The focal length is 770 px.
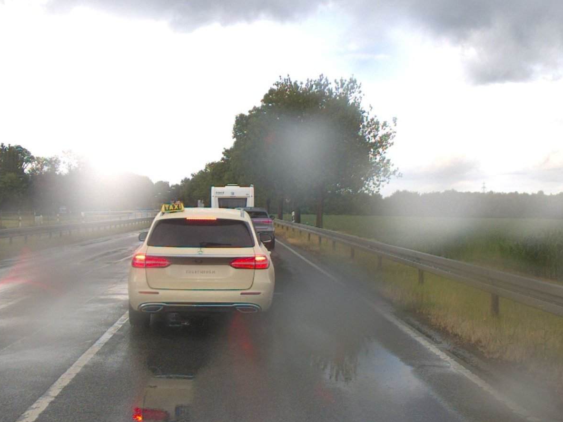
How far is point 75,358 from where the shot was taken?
25.5ft

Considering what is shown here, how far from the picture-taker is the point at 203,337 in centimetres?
1043

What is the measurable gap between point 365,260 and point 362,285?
6689 millimetres

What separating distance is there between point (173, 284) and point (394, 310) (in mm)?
4042

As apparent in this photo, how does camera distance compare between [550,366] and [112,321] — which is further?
[112,321]

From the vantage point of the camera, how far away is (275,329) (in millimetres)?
9236

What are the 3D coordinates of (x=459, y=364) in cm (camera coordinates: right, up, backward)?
(177, -146, -774)

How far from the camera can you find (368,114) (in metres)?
57.1

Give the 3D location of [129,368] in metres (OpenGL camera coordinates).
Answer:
(-1.45, -1.43, -7.31)

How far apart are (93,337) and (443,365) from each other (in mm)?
3992

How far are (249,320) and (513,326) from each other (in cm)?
323

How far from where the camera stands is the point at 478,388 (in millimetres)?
6779

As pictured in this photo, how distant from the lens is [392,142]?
5780 cm

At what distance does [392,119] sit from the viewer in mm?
55413

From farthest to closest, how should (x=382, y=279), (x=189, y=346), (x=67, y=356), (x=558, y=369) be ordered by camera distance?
1. (x=382, y=279)
2. (x=189, y=346)
3. (x=67, y=356)
4. (x=558, y=369)

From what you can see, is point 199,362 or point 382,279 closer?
point 199,362

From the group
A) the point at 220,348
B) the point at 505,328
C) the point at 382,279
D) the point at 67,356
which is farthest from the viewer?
the point at 382,279

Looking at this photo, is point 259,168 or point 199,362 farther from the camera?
point 259,168

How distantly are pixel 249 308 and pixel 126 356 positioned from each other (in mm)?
1556

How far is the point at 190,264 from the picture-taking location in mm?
8868

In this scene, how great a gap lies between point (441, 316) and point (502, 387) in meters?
3.92

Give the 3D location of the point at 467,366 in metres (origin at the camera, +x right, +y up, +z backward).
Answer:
(1.80, -1.43, -7.51)

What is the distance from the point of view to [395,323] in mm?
10235
